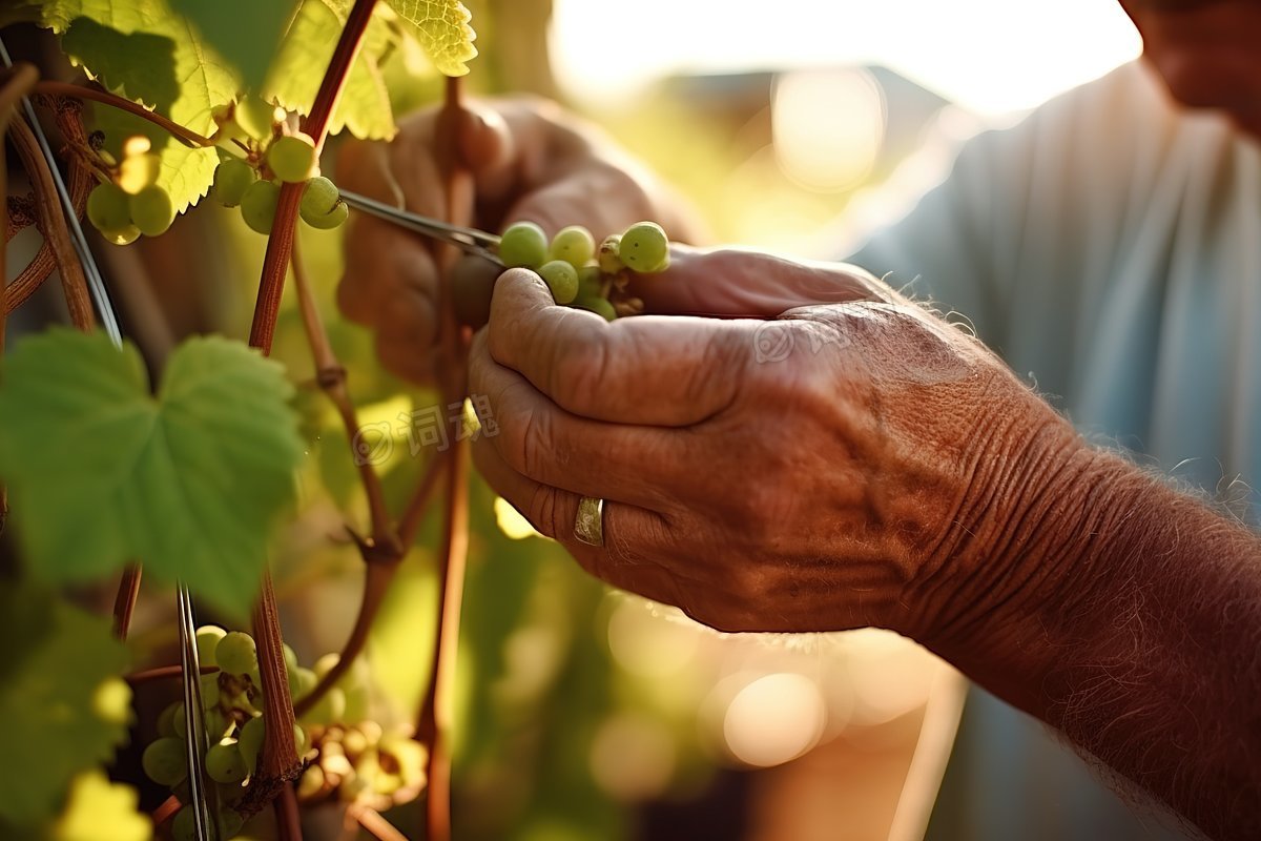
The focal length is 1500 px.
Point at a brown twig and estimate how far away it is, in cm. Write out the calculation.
Pixel: (343, 405)
Edges: (295, 241), (393, 558)
Apparent span = √((393 − 295)² + (558 − 241)²) = 332 px
True span ≈ 8.6 cm
Distance from the camera = focal length × true span / apparent span = 1500 × 8.6 / 332 = 38.9 cm
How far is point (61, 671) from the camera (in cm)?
25.7
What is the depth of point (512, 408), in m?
0.387
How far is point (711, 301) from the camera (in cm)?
42.5
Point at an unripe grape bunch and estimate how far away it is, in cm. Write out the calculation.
Pixel: (566, 267)
Edges: (450, 283), (667, 254)
Apparent span = √((667 − 450)² + (283 − 254)²) = 219 px
True span ≈ 5.7 cm
Distance from the camera = focal length × true span / apparent span = 1500 × 5.7 / 219 = 39.0 cm
